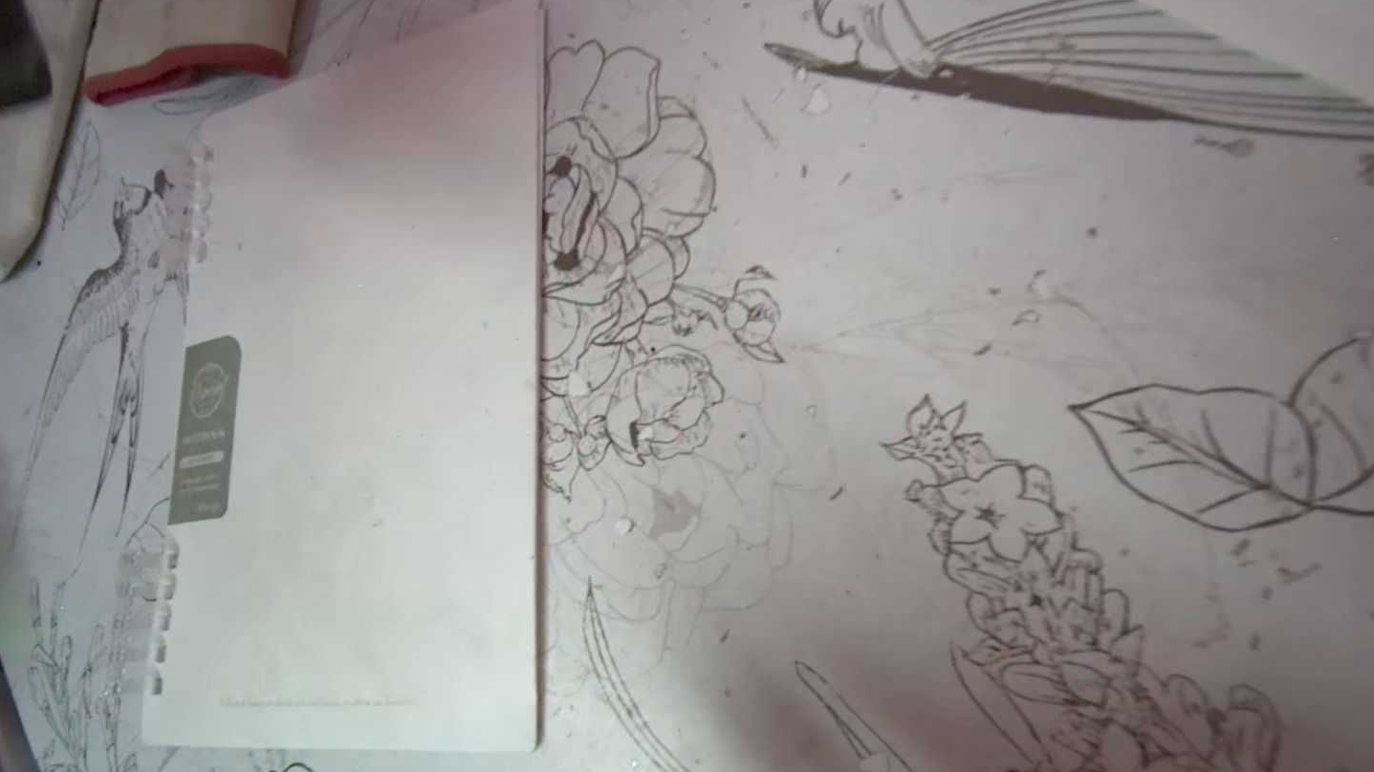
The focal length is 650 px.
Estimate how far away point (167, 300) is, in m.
0.254
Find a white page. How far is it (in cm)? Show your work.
Location: (357, 589)
Opposite edges: (339, 747), (345, 68)
Span in the image = √((345 - 339)² + (747 - 68)²) = 679 px
Actual span ≈ 21.7 cm
Distance from the camera = focal length · actual span / span in the image = 650 · 21.7 / 679 = 20.8 cm
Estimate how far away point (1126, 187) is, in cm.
13.5
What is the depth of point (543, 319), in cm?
18.4
